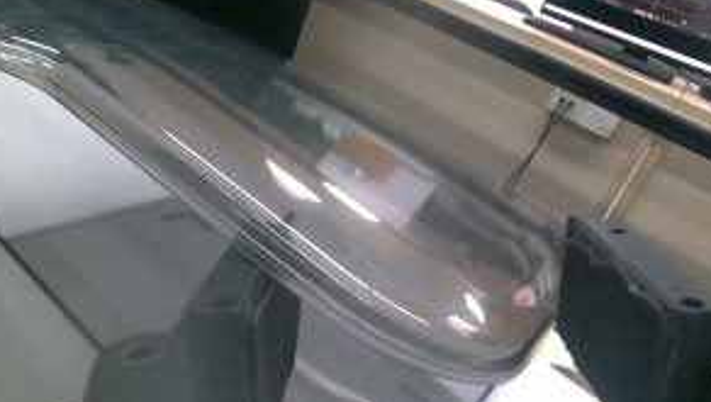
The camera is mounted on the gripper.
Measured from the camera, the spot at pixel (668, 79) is 134cm away.
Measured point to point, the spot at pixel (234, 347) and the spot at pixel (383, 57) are 157cm apart.
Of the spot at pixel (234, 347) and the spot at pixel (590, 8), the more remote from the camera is the spot at pixel (590, 8).
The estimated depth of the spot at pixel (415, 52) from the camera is 151cm.
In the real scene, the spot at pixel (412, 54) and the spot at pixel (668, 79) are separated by 68cm, point to point.
